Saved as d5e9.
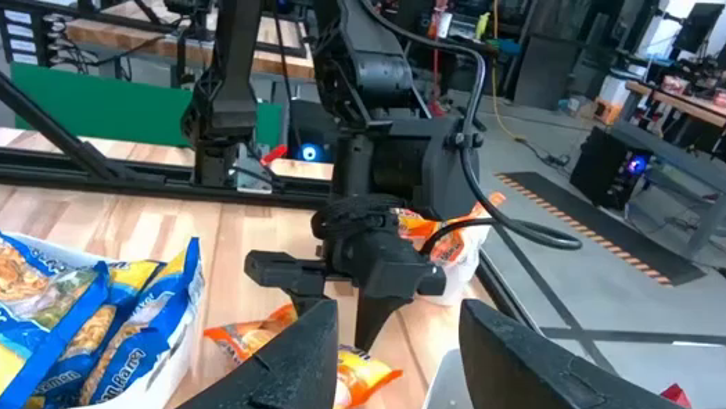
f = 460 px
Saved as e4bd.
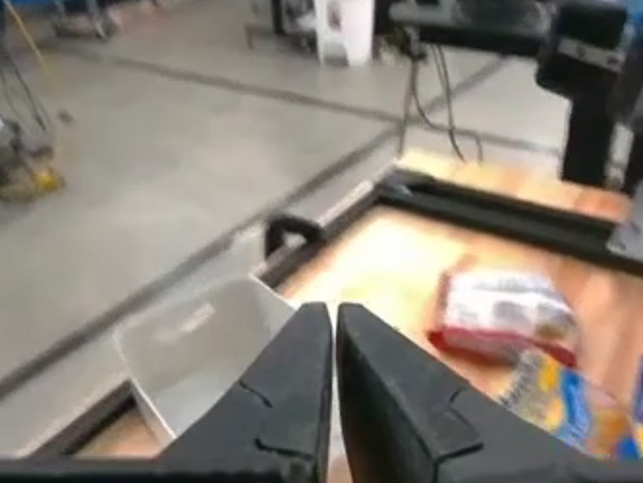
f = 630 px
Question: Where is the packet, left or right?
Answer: right

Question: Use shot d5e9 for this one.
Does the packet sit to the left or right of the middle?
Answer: left

